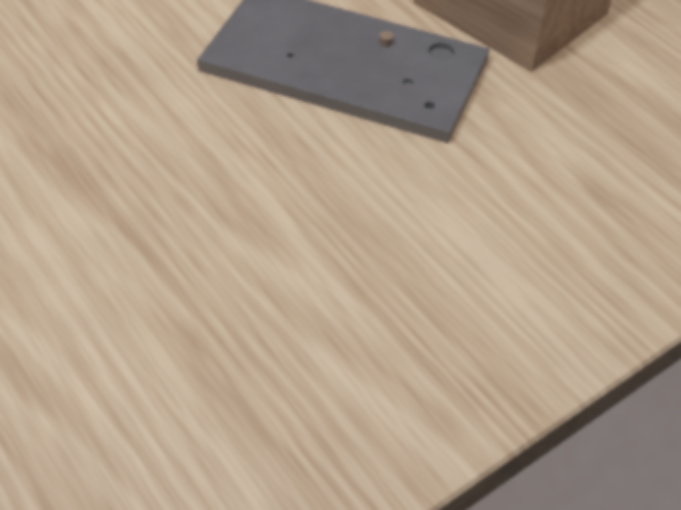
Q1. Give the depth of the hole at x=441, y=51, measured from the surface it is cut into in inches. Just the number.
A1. 0.2

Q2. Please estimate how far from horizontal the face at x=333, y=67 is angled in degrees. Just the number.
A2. 0

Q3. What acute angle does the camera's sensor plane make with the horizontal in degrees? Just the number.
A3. 40

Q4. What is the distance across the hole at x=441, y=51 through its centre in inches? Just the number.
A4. 0.7

